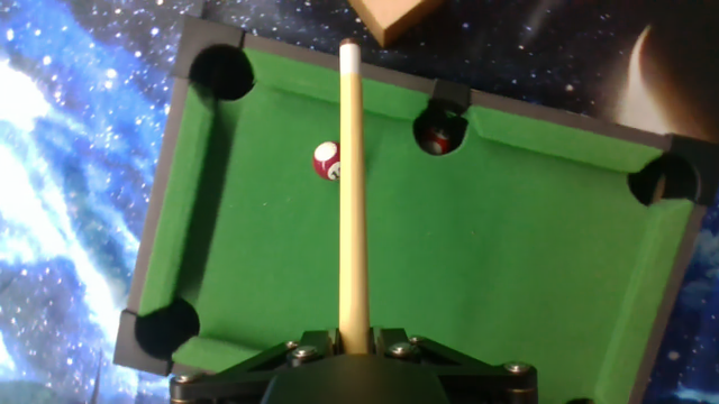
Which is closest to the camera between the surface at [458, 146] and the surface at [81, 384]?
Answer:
It looks like the surface at [458, 146] is nearer.
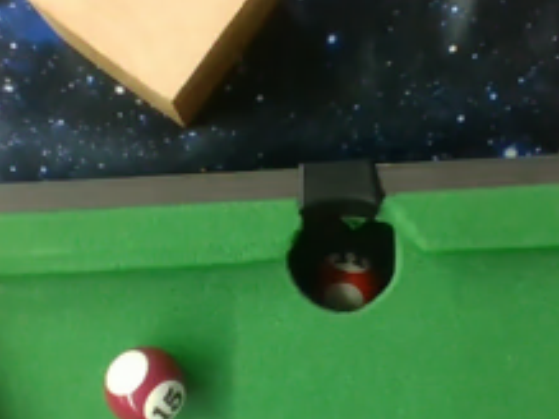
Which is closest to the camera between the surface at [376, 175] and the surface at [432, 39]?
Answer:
It looks like the surface at [376, 175] is nearer.
